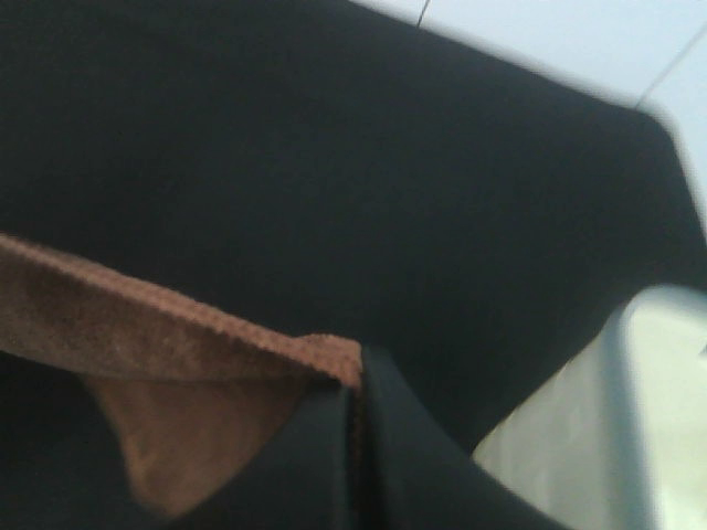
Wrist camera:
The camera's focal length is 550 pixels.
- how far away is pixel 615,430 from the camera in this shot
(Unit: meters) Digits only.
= 0.258
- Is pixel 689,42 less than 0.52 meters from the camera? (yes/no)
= no
